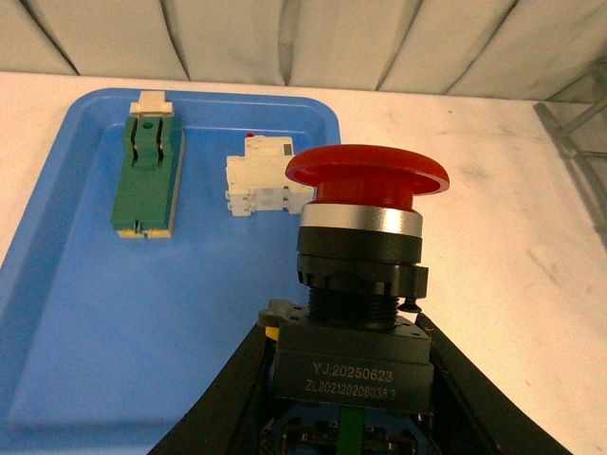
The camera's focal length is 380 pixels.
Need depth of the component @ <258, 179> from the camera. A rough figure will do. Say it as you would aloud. three hundred twenty-one millimetres
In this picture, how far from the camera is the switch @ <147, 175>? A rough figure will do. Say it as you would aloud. three hundred nineteen millimetres
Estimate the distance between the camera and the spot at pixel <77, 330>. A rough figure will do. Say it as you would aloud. two hundred eighty millimetres
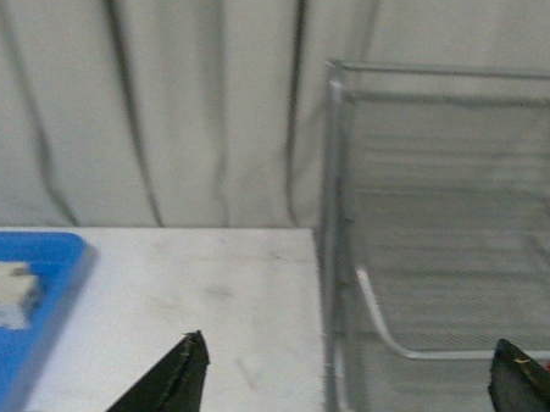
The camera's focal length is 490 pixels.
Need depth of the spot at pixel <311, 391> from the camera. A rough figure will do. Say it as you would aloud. four hundred twenty-seven millimetres
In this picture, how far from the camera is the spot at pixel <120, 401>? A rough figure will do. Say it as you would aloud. seventy-six millimetres
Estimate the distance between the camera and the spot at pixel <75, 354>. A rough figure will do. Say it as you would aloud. four hundred sixty-seven millimetres
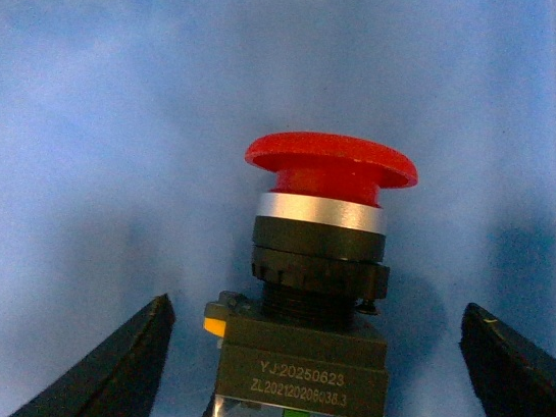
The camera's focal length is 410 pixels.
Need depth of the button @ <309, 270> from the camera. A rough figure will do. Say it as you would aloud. seventy-seven millimetres
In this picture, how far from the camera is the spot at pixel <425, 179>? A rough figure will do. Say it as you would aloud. one hundred thirteen millimetres
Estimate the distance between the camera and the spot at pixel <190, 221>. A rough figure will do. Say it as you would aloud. one hundred eleven millimetres
